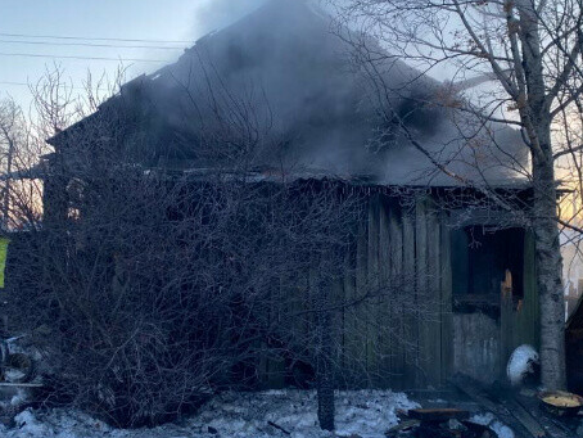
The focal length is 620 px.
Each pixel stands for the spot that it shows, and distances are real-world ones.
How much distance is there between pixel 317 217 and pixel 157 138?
275cm

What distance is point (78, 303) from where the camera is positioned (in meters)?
5.55

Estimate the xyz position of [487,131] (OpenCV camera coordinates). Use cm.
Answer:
(215, -96, 687)

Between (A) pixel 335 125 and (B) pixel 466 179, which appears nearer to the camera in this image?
(B) pixel 466 179

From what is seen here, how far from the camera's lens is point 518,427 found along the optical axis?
584 cm

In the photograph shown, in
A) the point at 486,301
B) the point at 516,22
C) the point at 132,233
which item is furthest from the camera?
the point at 486,301

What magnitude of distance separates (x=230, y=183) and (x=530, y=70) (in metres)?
3.60

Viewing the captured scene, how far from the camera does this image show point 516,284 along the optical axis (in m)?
7.77

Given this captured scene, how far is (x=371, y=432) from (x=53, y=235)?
3.53 m

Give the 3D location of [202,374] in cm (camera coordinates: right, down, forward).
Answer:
(-84, 145, 582)

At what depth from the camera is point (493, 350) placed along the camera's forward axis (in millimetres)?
7645

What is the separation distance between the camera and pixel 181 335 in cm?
585

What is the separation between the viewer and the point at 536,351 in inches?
295

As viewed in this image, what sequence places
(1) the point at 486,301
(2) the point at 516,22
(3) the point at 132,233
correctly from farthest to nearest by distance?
(1) the point at 486,301
(2) the point at 516,22
(3) the point at 132,233

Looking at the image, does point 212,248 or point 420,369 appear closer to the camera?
point 212,248

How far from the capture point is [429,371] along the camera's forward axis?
24.6 ft

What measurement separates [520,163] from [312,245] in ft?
9.51

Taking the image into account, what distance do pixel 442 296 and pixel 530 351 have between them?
1.21 m

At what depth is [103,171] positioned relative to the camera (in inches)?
223

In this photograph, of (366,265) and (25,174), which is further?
(366,265)

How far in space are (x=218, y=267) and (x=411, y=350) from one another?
291cm

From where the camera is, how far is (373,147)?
27.1 ft

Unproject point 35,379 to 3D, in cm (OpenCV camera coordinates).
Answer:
(-261, 163, 630)
